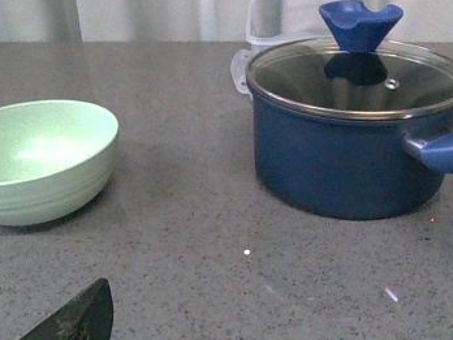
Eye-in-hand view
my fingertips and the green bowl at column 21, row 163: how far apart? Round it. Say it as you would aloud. forty centimetres
